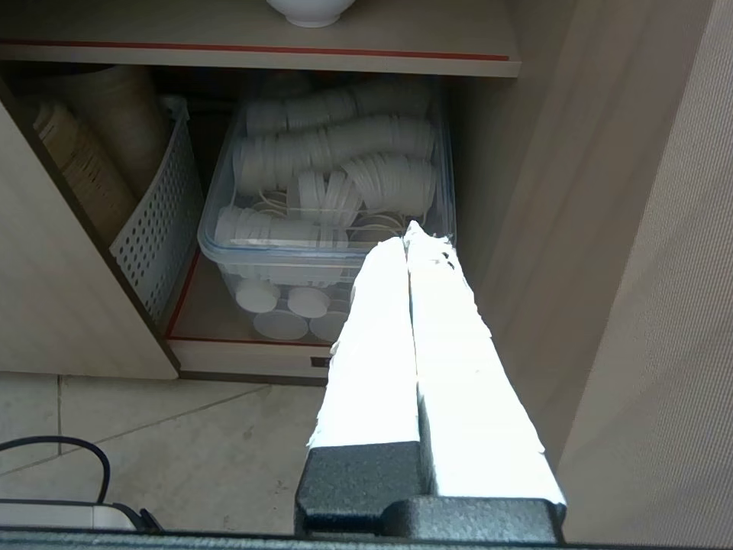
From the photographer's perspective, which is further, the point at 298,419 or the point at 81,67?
the point at 298,419

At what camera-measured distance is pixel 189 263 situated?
0.813 metres

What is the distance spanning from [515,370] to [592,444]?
131 millimetres

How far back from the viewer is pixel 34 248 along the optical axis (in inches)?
19.22

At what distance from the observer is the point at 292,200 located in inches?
24.55

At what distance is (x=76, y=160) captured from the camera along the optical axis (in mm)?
535

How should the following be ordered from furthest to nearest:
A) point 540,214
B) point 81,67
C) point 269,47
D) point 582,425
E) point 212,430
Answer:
point 212,430 > point 81,67 > point 269,47 > point 540,214 > point 582,425

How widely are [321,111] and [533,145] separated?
0.416m

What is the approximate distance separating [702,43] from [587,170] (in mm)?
102

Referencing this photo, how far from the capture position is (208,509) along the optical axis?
660 mm

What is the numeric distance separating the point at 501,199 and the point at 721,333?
286 mm

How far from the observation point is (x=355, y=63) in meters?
0.441

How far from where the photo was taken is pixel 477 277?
0.540 metres

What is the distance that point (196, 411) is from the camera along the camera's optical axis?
74.4cm

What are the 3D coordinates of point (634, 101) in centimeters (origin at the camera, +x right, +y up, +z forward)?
(12.7, 8.2, 23.2)

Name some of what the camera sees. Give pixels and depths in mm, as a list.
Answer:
- perforated white basket (162, 221): 698 mm

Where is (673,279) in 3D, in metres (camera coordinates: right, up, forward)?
(0.133, -0.002, 0.212)

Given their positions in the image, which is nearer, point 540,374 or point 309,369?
point 540,374
